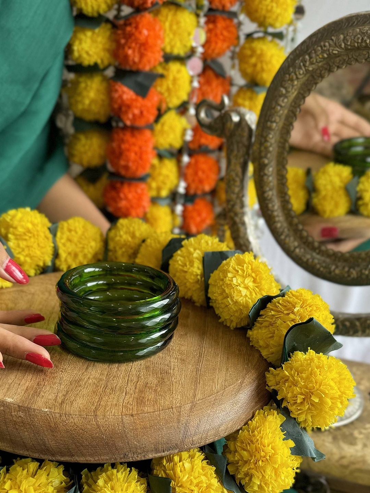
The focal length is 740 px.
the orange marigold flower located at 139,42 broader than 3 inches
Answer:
no
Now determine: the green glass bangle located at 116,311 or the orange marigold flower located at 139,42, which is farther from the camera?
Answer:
orange marigold flower
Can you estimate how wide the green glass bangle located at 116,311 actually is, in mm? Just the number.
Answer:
70
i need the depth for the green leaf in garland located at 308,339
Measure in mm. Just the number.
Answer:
432
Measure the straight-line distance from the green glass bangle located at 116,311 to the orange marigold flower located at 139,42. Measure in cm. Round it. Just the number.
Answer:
29
